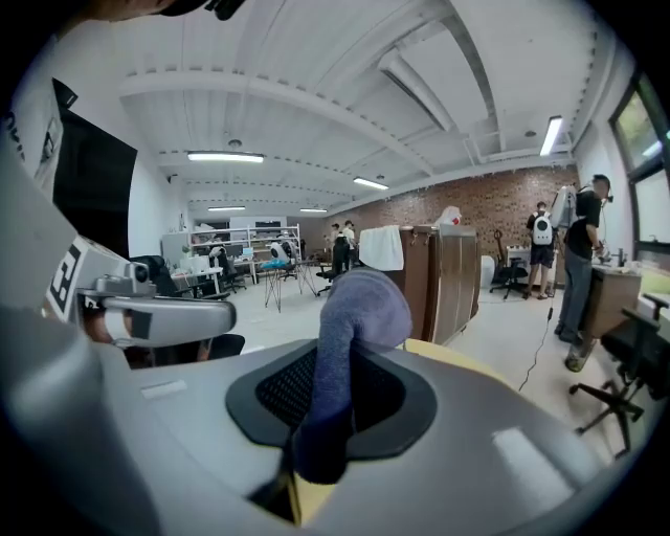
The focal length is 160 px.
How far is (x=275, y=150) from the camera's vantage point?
8.198ft

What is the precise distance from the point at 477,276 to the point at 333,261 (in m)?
2.274

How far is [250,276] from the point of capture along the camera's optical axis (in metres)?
4.881

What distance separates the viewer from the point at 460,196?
2.971 metres

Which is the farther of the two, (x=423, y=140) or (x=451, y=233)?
(x=423, y=140)

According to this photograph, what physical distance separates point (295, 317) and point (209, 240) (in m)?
4.785

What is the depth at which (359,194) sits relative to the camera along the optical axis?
205.18 inches

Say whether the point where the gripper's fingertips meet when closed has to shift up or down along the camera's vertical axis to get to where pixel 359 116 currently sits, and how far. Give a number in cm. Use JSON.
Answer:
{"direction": "up", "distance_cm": 219.7}

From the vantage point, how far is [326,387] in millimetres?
74

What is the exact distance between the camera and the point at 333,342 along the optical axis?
0.081 metres

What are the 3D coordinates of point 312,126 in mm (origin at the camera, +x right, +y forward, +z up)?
(-386, 1982, 2130)

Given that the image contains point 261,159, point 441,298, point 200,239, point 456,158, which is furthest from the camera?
point 200,239

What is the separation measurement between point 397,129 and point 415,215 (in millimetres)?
2427

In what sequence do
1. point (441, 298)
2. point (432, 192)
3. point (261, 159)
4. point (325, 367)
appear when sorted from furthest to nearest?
1. point (432, 192)
2. point (261, 159)
3. point (441, 298)
4. point (325, 367)

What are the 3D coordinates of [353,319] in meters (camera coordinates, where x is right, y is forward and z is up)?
(0.010, 0.095, -0.036)

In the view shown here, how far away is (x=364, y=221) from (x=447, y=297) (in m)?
4.884

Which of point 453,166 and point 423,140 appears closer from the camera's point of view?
point 423,140

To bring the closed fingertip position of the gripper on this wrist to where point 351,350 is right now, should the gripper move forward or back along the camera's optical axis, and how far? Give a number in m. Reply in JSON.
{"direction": "back", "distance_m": 0.024}

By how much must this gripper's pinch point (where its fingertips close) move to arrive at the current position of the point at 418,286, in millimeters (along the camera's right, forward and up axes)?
(472, 735, -82)

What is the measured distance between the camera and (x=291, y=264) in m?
2.652

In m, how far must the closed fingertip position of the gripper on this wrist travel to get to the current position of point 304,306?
2.666

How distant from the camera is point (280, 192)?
4495 mm

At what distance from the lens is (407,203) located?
414.5 centimetres

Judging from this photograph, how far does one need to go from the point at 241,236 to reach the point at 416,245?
564.7 cm

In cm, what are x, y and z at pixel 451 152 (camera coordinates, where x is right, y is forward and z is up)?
(237.7, 243.8, 230.0)

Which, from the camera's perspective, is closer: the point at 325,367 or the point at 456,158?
the point at 325,367

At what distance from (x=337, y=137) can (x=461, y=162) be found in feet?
9.583
